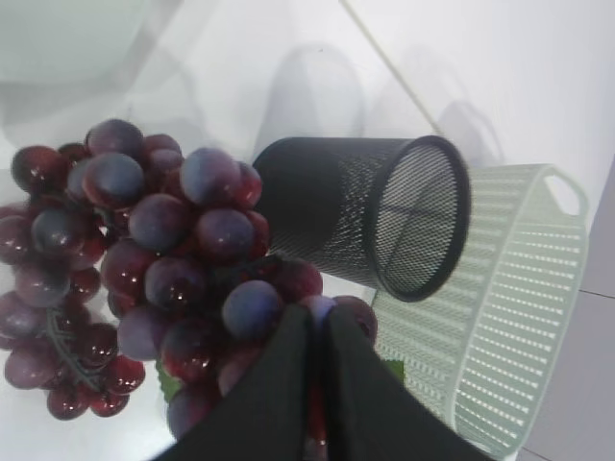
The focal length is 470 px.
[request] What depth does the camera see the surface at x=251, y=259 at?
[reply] 14.1 cm
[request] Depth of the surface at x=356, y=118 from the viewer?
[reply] 34.4 cm
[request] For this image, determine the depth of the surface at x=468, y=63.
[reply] 43.0 cm
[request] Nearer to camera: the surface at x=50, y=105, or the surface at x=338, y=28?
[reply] the surface at x=50, y=105
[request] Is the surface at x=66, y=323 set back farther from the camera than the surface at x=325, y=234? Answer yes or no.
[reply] no
